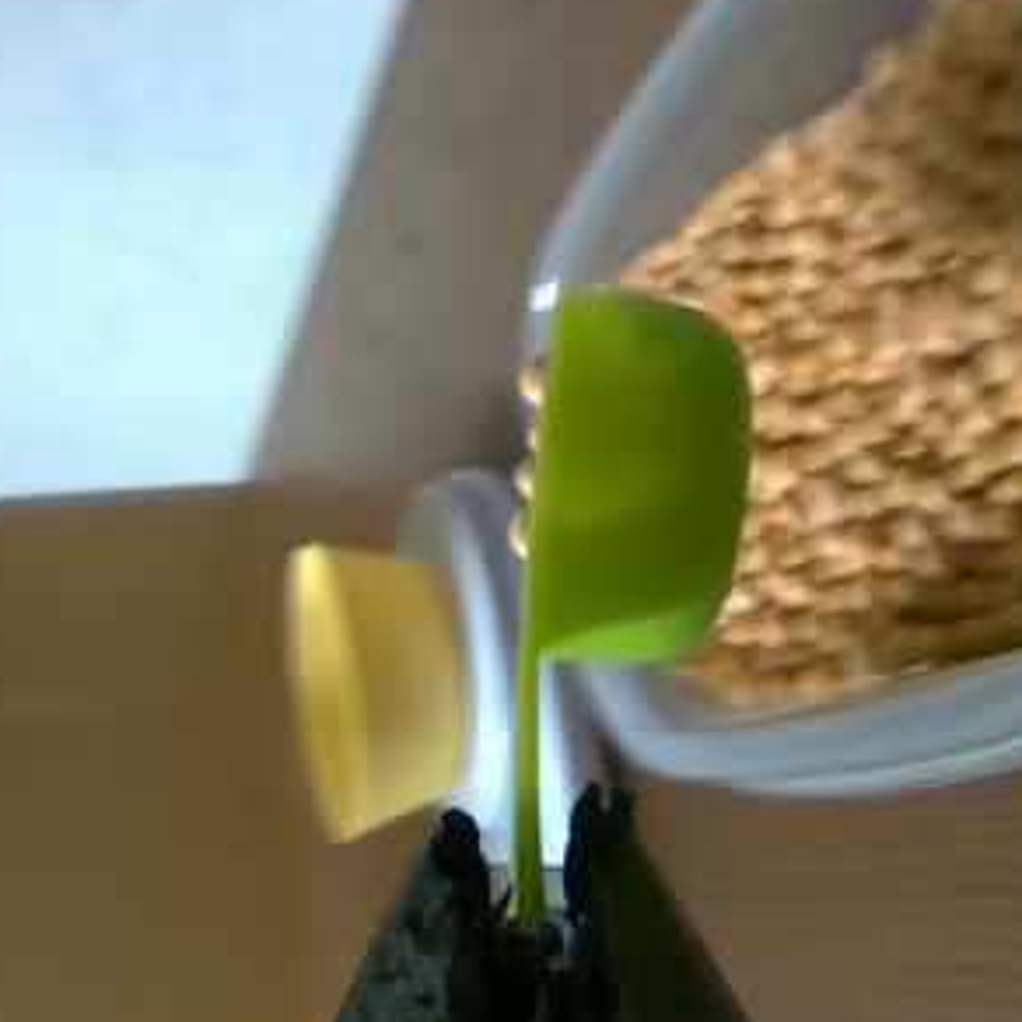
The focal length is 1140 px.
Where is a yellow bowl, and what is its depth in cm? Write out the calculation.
Pixel: (379, 673)
Endpoints: (365, 554), (394, 815)
Apparent size = sqrt((394 - 365)**2 + (815 - 554)**2) = 263 px
Real size ~ 9.8 cm
Distance from the camera = focal length * real size / apparent size = 1140 * 9.8 / 263 = 42.5 cm
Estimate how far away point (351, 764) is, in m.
0.410
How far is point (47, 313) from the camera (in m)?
0.835
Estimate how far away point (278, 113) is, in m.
0.648
